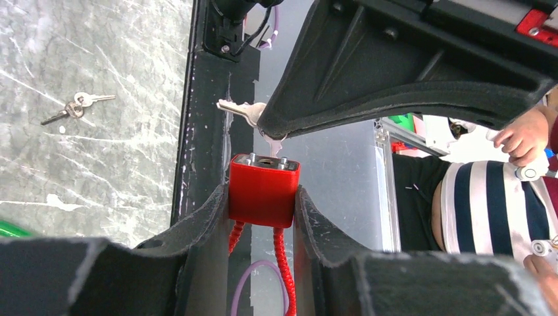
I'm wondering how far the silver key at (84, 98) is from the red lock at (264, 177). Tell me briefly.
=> They're about 12.6 inches apart.
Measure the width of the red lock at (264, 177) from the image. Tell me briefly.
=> 1.2 inches wide.
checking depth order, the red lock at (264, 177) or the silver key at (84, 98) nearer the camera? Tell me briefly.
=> Closer: the red lock
